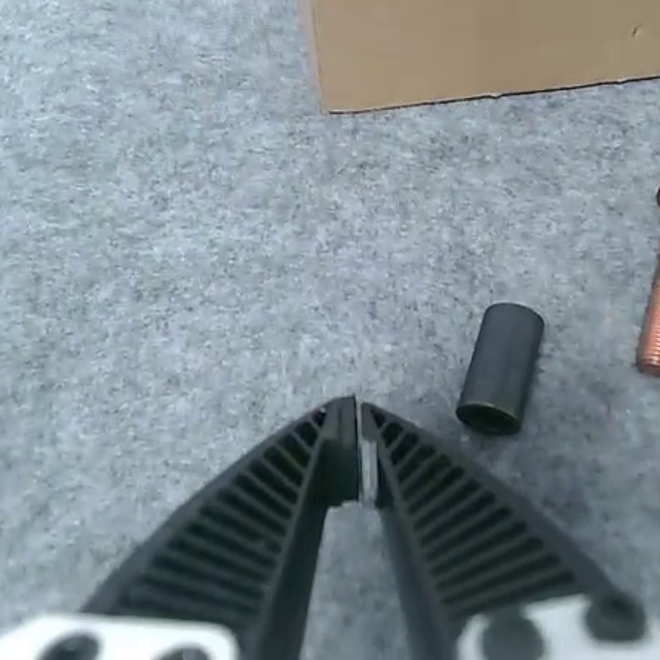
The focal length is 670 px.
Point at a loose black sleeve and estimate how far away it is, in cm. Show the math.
Position in the image: (503, 368)
Endpoints: (483, 434), (520, 304)
Size in the image = √((520 - 483)² + (434 - 304)²) = 135 px
Physical size ≈ 3.8 cm
Distance = focal length × physical size / size in the image = 670 × 3.8 / 135 = 18.9 cm
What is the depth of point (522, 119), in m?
0.256
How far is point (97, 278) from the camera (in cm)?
21.5
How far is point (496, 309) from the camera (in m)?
0.195
